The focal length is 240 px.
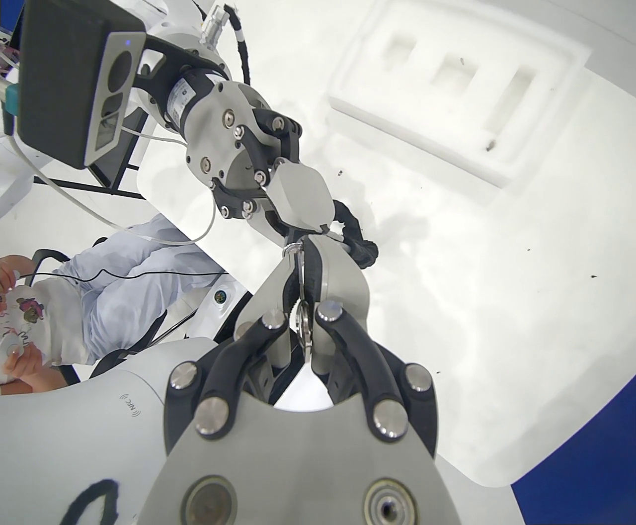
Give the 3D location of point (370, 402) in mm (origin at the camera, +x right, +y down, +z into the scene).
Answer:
(15, 39, 60)

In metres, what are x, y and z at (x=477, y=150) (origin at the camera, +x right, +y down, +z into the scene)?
(0.229, -0.139, 0.313)

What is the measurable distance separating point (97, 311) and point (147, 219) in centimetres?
82.2

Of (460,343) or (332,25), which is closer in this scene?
(460,343)

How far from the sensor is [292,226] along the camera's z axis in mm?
147

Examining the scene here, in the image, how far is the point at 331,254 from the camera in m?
0.106

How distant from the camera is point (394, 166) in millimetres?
384

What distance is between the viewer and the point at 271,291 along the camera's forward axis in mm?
101

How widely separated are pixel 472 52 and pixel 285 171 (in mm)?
376

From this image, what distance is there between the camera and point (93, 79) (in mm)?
85

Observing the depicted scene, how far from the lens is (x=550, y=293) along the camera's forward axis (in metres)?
0.317

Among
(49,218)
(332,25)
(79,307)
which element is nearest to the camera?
(332,25)

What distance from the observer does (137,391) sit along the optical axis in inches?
13.38

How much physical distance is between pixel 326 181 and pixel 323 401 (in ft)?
2.256

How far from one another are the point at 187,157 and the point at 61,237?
228.9 centimetres

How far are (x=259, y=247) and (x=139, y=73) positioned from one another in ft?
1.121

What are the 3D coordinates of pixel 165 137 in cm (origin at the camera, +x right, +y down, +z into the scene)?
(-33.9, -26.5, 54.3)

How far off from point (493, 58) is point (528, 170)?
0.165 metres

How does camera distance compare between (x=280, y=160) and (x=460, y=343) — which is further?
(x=460, y=343)

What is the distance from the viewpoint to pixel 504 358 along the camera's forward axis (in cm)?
34.1

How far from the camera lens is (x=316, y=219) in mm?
151

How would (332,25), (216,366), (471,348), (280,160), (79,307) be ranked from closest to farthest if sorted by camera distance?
(216,366) → (280,160) → (471,348) → (332,25) → (79,307)

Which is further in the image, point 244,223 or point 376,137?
point 244,223
